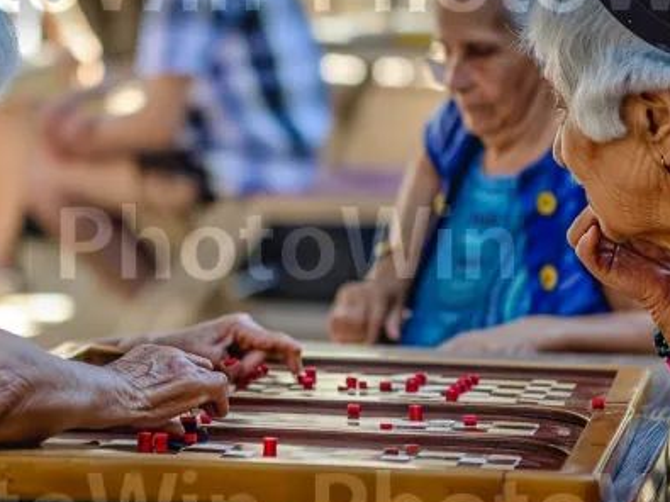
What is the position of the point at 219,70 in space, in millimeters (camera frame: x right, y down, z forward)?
(-480, -752, 12582)

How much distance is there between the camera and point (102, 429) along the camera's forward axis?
14.7ft

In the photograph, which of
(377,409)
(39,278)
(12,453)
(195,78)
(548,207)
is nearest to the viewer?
(12,453)

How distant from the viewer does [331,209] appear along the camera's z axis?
1272cm

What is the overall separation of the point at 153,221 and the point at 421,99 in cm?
192

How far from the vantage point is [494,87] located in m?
7.13

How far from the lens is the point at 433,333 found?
24.2ft

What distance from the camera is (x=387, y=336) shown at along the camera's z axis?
7.39 metres

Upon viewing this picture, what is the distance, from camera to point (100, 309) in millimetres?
14465

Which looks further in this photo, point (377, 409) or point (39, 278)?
point (39, 278)

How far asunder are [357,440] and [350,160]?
10.9m

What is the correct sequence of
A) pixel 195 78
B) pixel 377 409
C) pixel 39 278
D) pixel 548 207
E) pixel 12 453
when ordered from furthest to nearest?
pixel 39 278 > pixel 195 78 > pixel 548 207 > pixel 377 409 > pixel 12 453

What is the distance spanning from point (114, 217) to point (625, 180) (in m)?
9.20

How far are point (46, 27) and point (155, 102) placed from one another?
14.6 feet

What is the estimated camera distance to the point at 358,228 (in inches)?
504

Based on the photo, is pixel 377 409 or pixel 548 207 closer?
pixel 377 409

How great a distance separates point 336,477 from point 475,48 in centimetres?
342

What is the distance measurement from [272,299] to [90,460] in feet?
33.3

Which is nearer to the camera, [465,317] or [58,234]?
[465,317]

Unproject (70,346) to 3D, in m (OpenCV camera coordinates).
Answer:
(-0.51, 0.18, 5.81)

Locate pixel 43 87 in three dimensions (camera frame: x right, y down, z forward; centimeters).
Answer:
(-147, -83, 1527)

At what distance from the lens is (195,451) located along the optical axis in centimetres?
422

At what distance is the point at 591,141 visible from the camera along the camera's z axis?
455 centimetres
